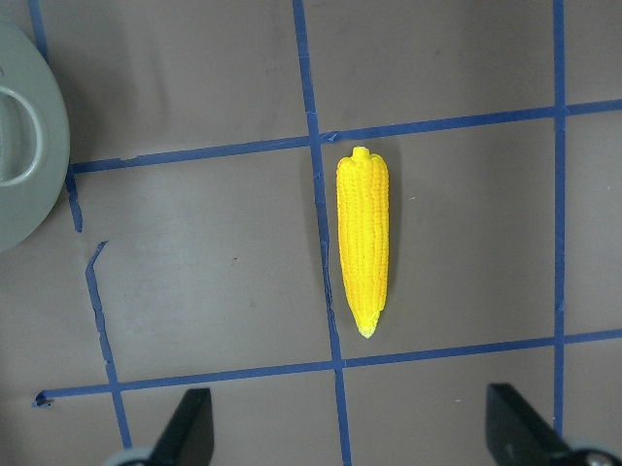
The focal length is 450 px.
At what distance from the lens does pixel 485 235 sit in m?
0.460

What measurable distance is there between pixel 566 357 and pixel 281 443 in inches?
12.95

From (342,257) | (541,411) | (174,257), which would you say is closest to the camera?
(342,257)

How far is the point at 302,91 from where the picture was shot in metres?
0.430

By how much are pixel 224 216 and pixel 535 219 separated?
0.314 meters

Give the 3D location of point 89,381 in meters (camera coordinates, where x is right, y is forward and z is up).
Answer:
(-0.244, 0.495, -0.161)

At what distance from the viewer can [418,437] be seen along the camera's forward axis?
1.676 feet

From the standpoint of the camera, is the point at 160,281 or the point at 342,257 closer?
the point at 342,257

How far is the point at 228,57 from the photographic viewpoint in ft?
1.386

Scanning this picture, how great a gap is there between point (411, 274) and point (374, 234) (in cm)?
8.5

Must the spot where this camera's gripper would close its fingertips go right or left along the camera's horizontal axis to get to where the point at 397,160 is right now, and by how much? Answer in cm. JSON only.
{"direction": "right", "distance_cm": 7.2}

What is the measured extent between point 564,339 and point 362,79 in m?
0.349

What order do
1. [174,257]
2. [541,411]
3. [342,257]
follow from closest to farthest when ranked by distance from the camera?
[342,257] < [174,257] < [541,411]

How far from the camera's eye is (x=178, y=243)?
0.461 m

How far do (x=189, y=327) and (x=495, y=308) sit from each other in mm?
326

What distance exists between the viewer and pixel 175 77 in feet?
1.397

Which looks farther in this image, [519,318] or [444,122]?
[519,318]

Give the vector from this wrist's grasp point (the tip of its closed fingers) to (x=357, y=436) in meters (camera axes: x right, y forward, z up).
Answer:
(0.039, 0.350, -0.171)

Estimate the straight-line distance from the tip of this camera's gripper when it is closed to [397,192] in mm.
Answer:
316

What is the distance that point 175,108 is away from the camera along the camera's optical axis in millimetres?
432

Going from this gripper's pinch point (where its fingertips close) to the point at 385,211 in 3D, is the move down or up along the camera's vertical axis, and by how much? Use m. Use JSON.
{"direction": "up", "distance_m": 0.079}

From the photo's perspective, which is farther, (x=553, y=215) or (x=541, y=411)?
(x=541, y=411)

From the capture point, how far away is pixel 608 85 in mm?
429

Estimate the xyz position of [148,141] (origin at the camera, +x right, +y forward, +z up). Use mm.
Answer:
(-159, 439, 91)

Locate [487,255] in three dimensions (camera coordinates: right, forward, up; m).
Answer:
(0.181, 0.465, -0.022)

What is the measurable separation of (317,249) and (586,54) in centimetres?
31.7

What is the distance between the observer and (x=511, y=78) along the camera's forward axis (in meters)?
0.427
